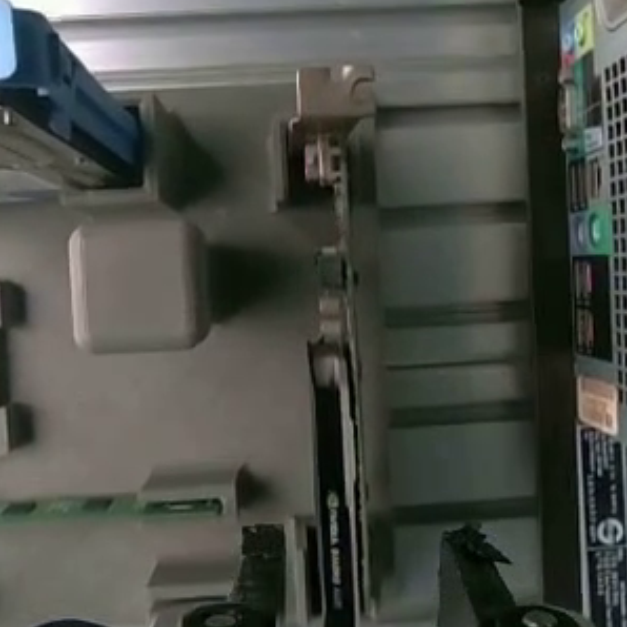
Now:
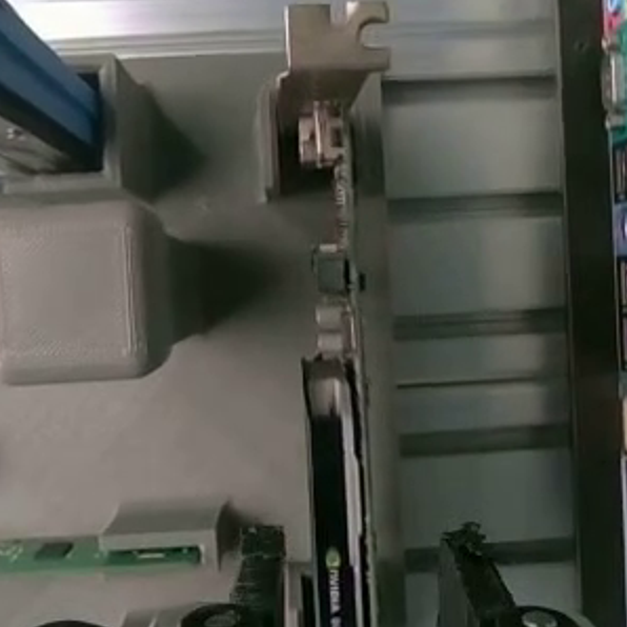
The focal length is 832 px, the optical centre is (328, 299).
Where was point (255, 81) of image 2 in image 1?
[268, 109]
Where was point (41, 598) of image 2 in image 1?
[85, 546]
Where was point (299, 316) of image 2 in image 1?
[305, 305]
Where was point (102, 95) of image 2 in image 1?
[142, 124]
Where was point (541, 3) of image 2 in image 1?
[510, 40]
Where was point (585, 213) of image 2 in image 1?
[546, 220]
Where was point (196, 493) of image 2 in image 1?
[218, 456]
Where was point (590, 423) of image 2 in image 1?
[550, 398]
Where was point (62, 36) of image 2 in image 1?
[103, 69]
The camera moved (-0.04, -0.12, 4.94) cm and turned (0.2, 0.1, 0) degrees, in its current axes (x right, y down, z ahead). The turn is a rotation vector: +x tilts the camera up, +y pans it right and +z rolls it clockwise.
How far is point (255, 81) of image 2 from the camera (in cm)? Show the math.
In image 1: (268, 109)
Lens distortion: small
Corrected for the turn = (268, 109) rotated by (-0.2, -0.1, 0) degrees = (267, 112)
Parallax in y = 112 - 81 = 31 px
Pixels from centre = 112 - 299 = -187 px
Depth = (focal length · move down - pixels from centre · move ahead) / parallax = (832 · (-0.12) - (-187) · 4.94) / 31 = (-99.84 - (-923.78)) / 31 = 823.94 / 31 = 26.6 cm
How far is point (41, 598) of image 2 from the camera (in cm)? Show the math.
In image 1: (85, 546)
Lens distortion: small
Corrected for the turn = (85, 546) rotated by (-0.2, -0.1, 0) degrees = (83, 549)
Parallax in y = 549 - 598 = -49 px
Pixels from centre = 549 - 299 = 250 px
Depth = (focal length · move down - pixels from centre · move ahead) / parallax = (832 · (-0.12) - 250 · 4.94) / (-49) = (-99.84 - 1235) / (-49) = -1334.84 / (-49) = 27.2 cm
